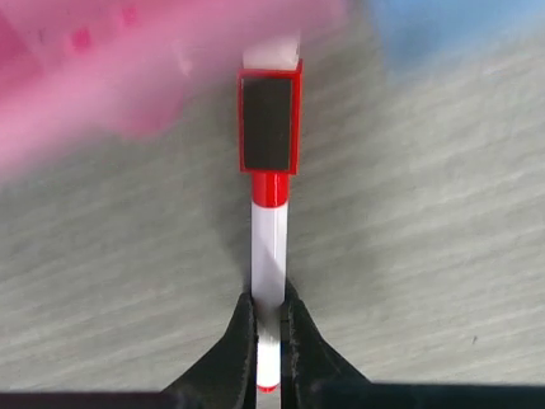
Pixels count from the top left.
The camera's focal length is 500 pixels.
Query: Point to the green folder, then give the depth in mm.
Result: I can't tell, because I don't see any green folder.
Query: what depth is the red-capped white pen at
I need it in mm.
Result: The depth is 124mm.
